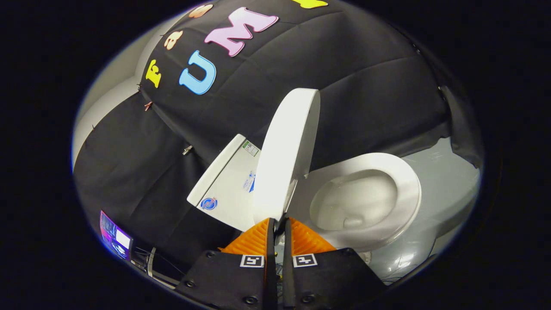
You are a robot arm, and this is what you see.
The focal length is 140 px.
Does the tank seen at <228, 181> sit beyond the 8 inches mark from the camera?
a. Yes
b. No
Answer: a.
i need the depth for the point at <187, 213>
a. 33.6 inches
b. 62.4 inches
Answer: a.
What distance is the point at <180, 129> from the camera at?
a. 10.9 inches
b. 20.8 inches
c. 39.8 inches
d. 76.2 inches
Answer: c.
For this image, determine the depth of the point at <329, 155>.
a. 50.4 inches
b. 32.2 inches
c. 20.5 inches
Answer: b.
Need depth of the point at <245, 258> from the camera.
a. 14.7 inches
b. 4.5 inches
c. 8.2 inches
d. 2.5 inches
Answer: d.
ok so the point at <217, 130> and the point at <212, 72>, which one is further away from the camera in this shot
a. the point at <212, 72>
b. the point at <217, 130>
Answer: b.
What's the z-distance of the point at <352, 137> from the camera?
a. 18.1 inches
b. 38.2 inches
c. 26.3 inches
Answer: c.
